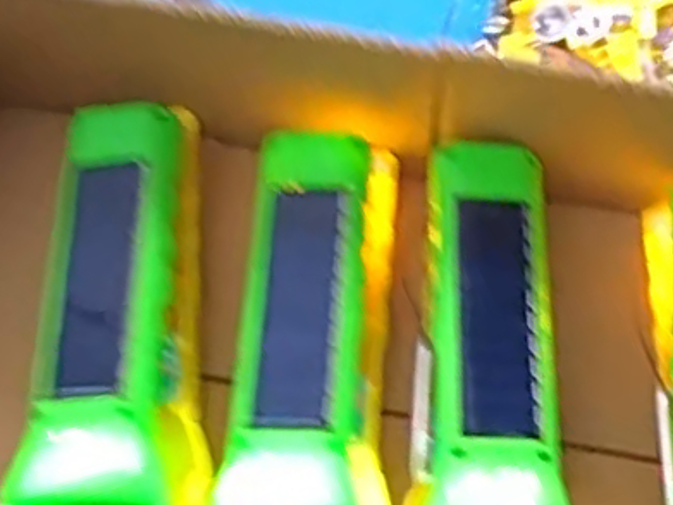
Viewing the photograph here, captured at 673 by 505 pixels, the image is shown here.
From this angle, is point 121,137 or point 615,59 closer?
point 121,137

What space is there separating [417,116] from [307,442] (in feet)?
0.436

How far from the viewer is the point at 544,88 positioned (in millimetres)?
357

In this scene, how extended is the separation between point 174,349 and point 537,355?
128mm

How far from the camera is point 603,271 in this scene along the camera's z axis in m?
0.399

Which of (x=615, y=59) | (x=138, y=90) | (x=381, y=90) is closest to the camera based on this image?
(x=381, y=90)

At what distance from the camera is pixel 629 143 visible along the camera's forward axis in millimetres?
366

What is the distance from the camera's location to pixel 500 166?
0.376 metres

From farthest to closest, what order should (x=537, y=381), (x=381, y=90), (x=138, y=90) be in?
(x=138, y=90), (x=381, y=90), (x=537, y=381)

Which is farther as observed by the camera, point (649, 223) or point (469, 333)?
point (649, 223)

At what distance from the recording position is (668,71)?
1220 millimetres

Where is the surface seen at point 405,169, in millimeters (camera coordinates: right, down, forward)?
(28, -33, 409)

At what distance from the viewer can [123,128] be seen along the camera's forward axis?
0.383 m

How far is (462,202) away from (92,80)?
15.7 centimetres

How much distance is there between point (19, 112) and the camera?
0.436m

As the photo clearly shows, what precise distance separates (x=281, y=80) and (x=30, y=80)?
11.1 cm

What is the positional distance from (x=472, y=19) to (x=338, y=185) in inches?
41.83

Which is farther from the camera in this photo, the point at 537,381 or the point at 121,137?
the point at 121,137

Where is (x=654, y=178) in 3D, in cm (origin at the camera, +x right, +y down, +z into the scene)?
(12.1, -2.8, 37.6)

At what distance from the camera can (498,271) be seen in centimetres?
35.5

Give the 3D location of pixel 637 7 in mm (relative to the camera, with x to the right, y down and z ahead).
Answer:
(376, -306, 1247)

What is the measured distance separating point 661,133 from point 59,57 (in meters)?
0.230

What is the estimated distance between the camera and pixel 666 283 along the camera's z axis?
0.374 metres
